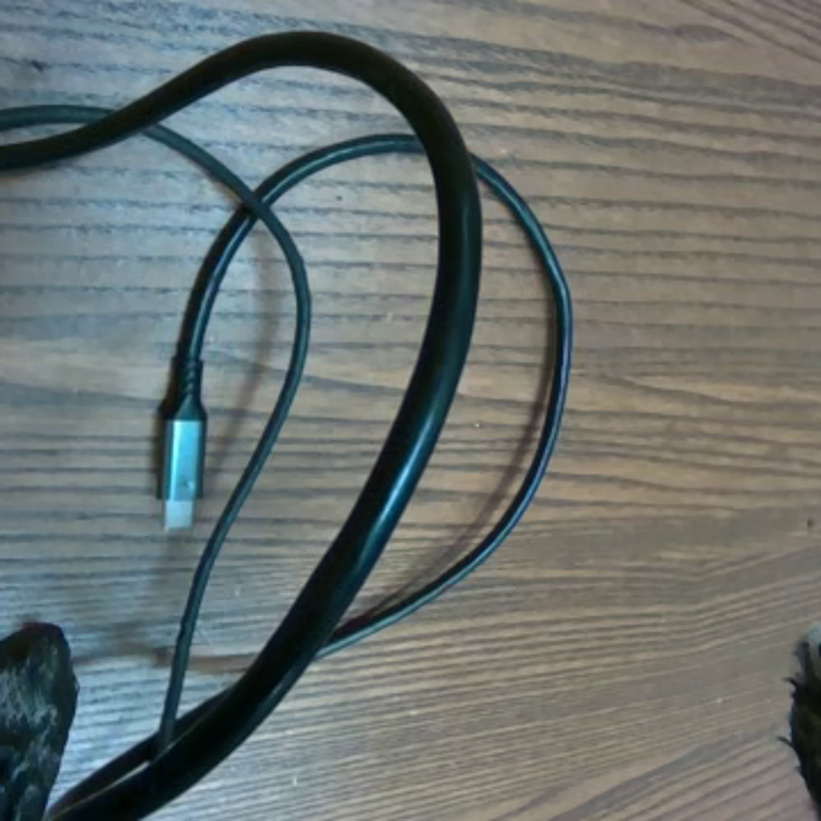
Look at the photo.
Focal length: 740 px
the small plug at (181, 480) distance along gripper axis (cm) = 9
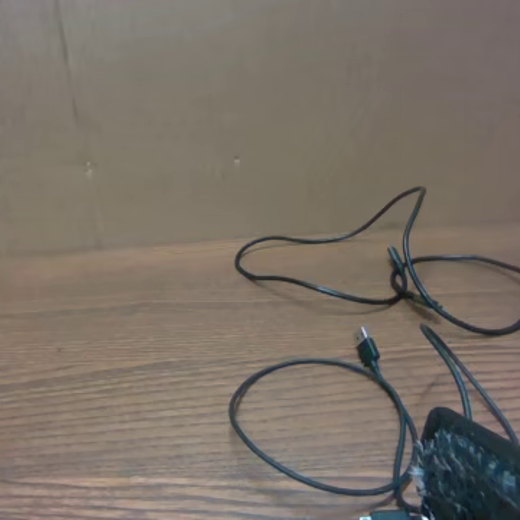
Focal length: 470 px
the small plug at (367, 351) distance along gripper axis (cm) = 24
